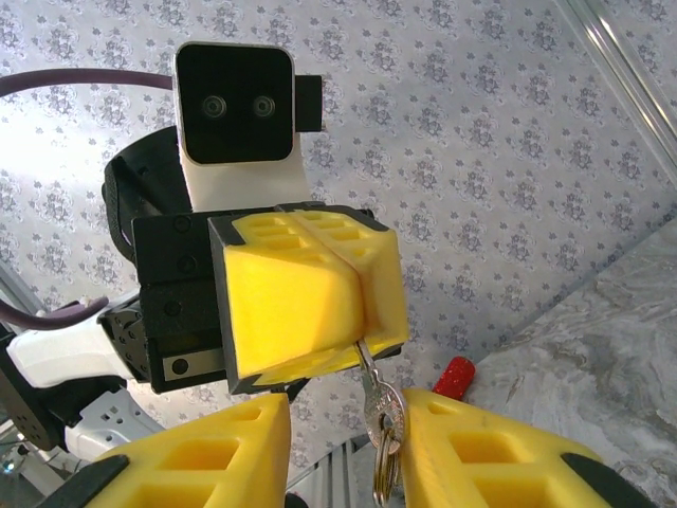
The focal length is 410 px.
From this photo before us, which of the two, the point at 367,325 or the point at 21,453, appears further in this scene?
the point at 21,453

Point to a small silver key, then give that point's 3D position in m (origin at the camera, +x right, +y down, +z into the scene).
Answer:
(379, 407), at (0.008, 0.032, 0.086)

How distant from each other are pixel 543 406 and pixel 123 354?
449 millimetres

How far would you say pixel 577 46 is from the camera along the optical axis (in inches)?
26.40

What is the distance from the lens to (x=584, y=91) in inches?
26.70

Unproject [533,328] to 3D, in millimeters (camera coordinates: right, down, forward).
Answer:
(302, 115, 640)

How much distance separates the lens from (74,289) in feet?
2.241

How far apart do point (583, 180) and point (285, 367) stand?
0.742m

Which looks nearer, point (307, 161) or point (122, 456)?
point (122, 456)

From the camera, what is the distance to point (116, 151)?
66.5cm

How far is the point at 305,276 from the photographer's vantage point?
9.4 cm

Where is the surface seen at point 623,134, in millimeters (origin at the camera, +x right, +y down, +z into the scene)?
(476, -201, 686)

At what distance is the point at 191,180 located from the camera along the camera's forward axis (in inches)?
6.28

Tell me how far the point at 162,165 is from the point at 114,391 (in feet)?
1.085

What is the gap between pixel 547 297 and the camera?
0.708m

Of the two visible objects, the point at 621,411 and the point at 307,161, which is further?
the point at 307,161

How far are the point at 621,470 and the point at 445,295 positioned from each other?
0.373m

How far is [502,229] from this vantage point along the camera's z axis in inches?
27.44
